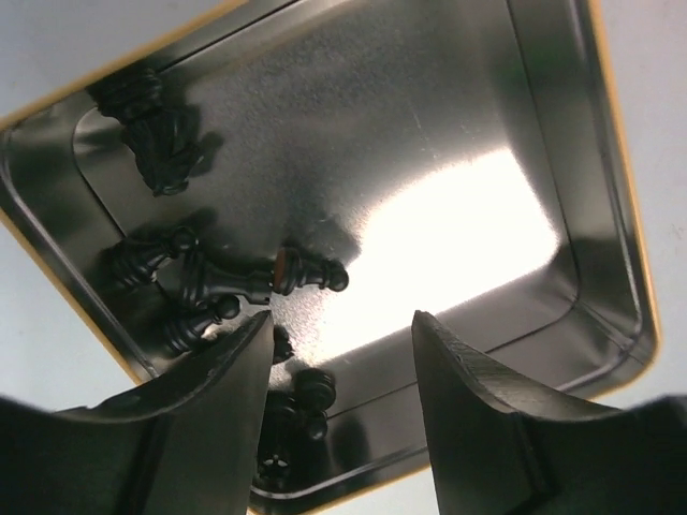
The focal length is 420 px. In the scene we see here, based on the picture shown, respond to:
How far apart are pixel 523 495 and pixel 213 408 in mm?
59

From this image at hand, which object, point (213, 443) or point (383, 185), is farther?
point (383, 185)

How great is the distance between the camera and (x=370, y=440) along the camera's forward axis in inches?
7.79

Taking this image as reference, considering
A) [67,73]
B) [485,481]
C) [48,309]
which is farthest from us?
[48,309]

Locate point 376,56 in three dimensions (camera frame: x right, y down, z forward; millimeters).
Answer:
(11, -79, 162)

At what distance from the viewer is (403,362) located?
217 millimetres

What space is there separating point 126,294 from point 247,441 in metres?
0.089

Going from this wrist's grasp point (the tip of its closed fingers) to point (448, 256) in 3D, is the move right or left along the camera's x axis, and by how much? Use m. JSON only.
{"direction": "right", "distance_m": 0.049}

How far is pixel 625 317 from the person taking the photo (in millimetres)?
171

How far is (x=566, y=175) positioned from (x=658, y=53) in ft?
0.218

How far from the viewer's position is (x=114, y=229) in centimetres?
17.6

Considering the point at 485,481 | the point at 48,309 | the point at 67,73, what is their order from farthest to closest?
the point at 48,309 → the point at 67,73 → the point at 485,481

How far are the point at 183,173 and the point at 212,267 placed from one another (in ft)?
0.133

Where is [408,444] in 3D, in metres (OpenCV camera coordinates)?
(0.027, 0.082, 0.185)

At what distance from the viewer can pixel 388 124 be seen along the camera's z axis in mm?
172

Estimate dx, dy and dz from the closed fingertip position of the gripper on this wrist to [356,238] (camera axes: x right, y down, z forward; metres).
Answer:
(0.006, -0.028, 0.040)

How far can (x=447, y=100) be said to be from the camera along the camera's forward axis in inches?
6.69

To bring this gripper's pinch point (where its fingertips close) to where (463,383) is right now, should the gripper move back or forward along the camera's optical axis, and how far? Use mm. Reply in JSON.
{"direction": "back", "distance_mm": 67}

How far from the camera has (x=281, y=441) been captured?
0.192m

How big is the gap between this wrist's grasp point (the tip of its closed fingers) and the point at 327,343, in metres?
0.065

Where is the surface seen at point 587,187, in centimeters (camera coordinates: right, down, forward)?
(9.2, -2.8, 15.9)

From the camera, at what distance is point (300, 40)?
0.158m

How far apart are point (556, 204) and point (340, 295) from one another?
0.351ft

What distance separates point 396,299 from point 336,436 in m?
0.076

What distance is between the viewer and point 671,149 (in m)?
0.191

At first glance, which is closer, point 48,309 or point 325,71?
point 325,71

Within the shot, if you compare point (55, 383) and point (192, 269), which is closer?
point (192, 269)
